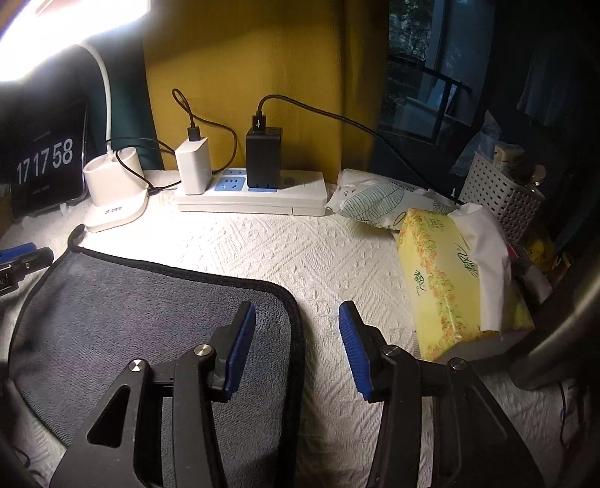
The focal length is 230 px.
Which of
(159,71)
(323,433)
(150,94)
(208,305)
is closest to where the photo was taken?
(323,433)

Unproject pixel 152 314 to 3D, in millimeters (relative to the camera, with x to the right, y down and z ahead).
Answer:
(-120, 57, 159)

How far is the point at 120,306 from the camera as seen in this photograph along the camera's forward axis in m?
0.16

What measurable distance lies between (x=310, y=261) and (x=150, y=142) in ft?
1.03

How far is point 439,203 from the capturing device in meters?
0.21

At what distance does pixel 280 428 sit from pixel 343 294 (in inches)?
4.90

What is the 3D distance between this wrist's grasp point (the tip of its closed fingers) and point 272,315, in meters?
0.05

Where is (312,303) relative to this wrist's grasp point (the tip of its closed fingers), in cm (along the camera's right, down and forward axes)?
(1.2, 1.2, 6.1)

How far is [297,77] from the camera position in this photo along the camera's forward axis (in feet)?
0.67

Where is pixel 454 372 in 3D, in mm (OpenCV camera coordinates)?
(54, 43, 56)

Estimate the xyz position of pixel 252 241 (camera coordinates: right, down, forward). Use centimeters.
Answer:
(-4.7, -0.4, 23.8)

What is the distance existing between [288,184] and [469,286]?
22.8 centimetres

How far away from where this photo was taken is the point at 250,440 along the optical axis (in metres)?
0.10

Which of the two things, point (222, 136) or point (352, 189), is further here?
point (222, 136)

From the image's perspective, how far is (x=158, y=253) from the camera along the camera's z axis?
212mm

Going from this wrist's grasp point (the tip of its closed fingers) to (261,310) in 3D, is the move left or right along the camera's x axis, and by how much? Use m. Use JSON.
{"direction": "left", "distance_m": 0.029}

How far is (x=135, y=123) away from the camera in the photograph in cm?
26.5

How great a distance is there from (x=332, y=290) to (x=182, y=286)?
5.20 inches

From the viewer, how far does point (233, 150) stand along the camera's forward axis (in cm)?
30.4

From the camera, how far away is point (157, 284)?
0.590 feet

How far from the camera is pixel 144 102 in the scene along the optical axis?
0.24 metres

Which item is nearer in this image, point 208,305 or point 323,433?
point 323,433

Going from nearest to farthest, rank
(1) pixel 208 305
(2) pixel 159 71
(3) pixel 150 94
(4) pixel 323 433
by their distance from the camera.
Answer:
1. (4) pixel 323 433
2. (1) pixel 208 305
3. (2) pixel 159 71
4. (3) pixel 150 94

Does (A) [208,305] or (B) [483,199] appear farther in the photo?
(B) [483,199]

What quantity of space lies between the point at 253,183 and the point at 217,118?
110 millimetres

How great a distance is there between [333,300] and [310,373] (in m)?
0.07

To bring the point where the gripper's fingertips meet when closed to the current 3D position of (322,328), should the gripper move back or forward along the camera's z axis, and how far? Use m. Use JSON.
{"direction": "forward", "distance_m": 0.045}
